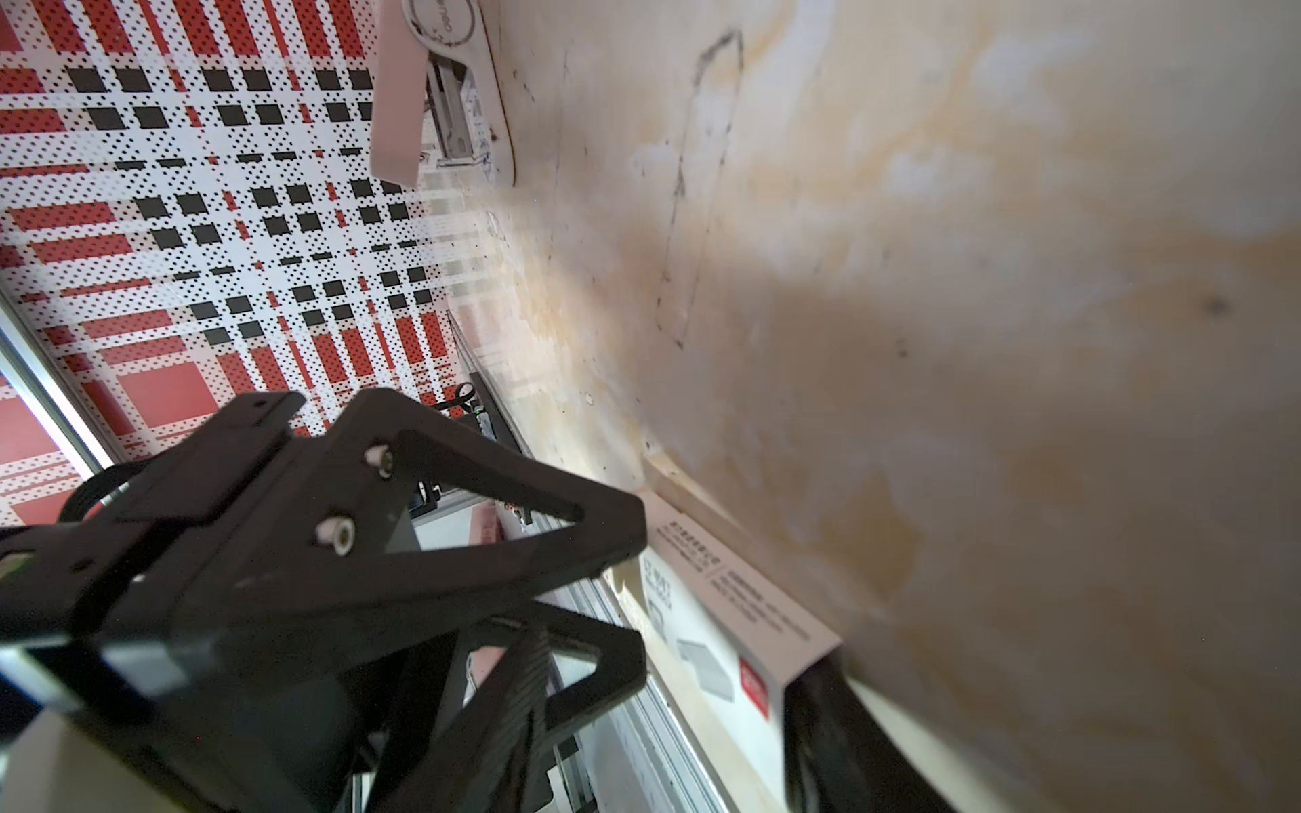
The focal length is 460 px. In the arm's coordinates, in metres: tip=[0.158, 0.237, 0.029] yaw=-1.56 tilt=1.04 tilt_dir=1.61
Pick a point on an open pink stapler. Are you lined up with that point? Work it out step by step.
Open pink stapler: pixel (398, 92)
Spot straight below the gripper: (697, 632)
Error right in the picture ≈ -0.157 m
Error up in the picture ≈ 0.103 m
Picture right, in the arm's axes = (cos(yaw), sin(yaw)) = (cos(-1.56), sin(-1.56)) = (0.011, -1.000)
Picture up, in the arm's axes = (-sin(yaw), cos(yaw)) = (1.000, 0.011)
Move = error right × picture right + error up × picture up = -0.157 × (0.011, -1.000) + 0.103 × (1.000, 0.011) = (0.101, 0.158) m
Target = tip + move = (0.158, 0.237) + (0.101, 0.158) = (0.259, 0.395) m
Distance to move = √(0.101² + 0.158²) = 0.188 m
Lined up (within 0.02 m)? 0.188 ≥ 0.02, so no
